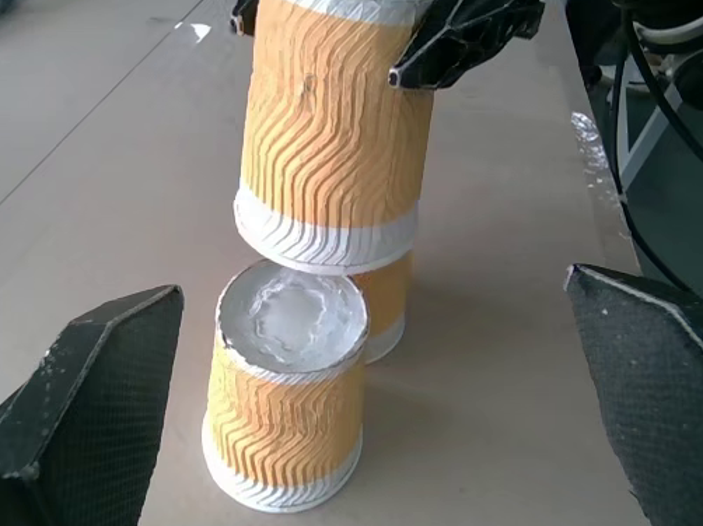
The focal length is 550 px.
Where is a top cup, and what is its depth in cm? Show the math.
Position in the image: (335, 140)
Opposite edges: (248, 100), (429, 121)
Apparent size = √((429 - 248)² + (121 - 100)²) = 182 px
Real size ≈ 5.6 cm
Depth = focal length · real size / apparent size = 550 · 5.6 / 182 = 16.9 cm
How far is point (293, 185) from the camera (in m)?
0.17
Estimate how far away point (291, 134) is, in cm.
16.0
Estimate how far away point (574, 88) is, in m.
0.49
